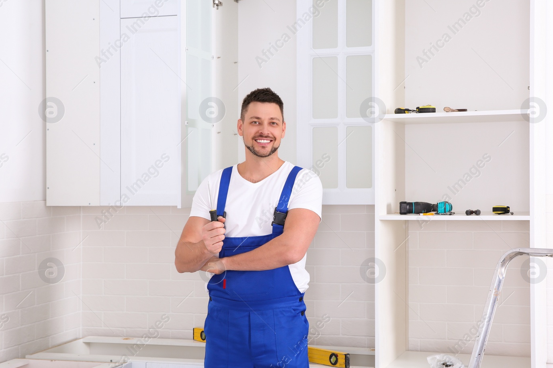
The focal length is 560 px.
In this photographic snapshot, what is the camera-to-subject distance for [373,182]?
9.49ft

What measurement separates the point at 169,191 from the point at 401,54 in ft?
4.92

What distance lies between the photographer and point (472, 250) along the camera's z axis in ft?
10.1

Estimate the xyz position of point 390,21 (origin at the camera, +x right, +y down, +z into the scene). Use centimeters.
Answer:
(58, -83, 287)

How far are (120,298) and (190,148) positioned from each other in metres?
1.24

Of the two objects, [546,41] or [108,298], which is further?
[108,298]

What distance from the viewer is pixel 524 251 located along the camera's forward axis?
1950 mm

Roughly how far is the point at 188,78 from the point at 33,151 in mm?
1092

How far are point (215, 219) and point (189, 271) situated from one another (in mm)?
259

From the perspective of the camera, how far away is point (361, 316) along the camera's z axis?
3.27m

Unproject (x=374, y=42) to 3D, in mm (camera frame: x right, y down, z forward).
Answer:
(469, -675, 2677)

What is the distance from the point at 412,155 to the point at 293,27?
1051 millimetres

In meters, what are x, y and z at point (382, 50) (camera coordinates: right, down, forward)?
(0.52, -0.65, 2.71)

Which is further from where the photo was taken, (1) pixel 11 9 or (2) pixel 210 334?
(1) pixel 11 9

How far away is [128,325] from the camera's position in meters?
3.60

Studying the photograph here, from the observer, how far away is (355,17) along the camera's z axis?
297cm

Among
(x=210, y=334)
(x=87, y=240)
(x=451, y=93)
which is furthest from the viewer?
(x=87, y=240)

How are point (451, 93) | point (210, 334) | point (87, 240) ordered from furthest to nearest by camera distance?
point (87, 240) → point (451, 93) → point (210, 334)

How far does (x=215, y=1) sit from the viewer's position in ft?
10.5

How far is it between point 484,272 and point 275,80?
5.37ft

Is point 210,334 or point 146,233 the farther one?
point 146,233

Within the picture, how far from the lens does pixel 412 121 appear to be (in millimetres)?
2973

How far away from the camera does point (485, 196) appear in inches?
119
